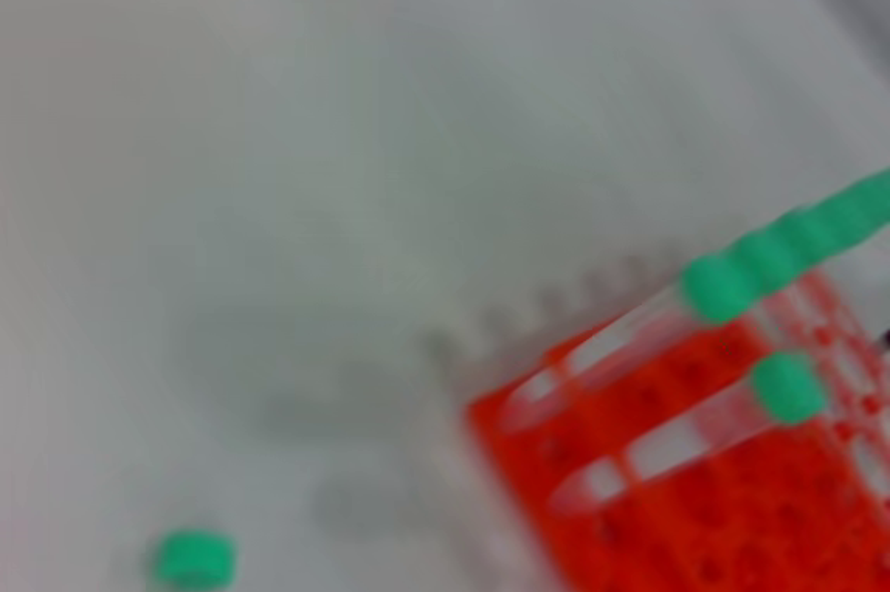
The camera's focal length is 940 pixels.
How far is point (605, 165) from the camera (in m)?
0.499
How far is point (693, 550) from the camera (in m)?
0.313
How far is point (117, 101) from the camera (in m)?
0.341
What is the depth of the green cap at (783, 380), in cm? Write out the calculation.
Physical size ≈ 2.0 cm
Edge pixels: (768, 357), (807, 418)
Size in the image = √((807 - 768)² + (418 - 357)²) = 72 px
Depth = focal length × physical size / size in the image = 940 × 2.0 / 72 = 26.1 cm
